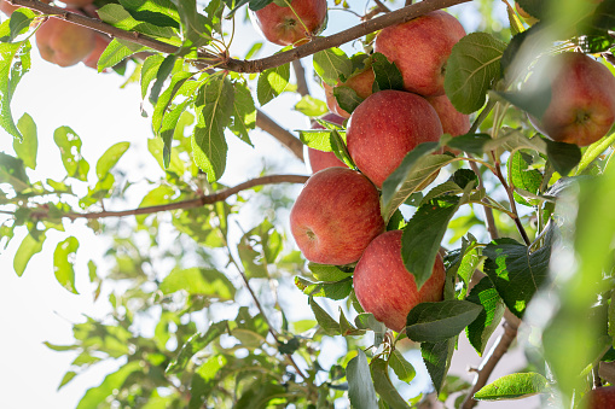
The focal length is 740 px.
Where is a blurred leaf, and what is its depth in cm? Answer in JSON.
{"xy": [473, 70], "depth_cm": 51.2}
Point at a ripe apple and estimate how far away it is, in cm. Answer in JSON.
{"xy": [393, 281], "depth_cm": 55.1}
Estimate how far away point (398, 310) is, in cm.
56.1
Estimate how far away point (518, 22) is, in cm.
56.3
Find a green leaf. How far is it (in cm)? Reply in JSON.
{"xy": [213, 128], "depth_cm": 60.8}
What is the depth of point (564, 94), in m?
0.49
